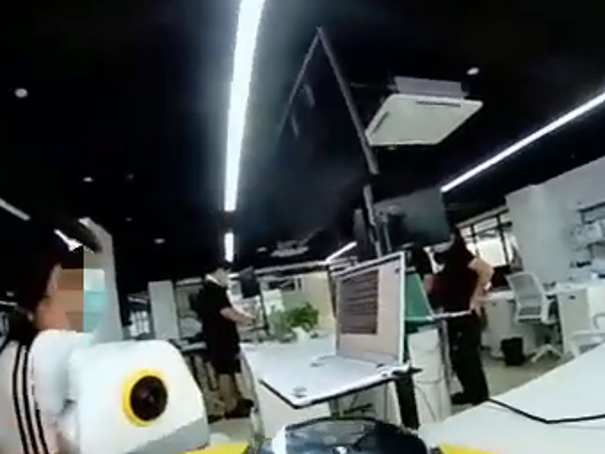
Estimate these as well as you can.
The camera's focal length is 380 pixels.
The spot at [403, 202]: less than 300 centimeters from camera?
yes

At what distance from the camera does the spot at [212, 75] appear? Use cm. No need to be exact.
Approximately 284 centimeters.

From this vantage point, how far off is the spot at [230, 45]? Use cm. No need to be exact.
The depth is 254 centimeters.

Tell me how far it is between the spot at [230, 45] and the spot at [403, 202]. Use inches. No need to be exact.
roughly 67 inches

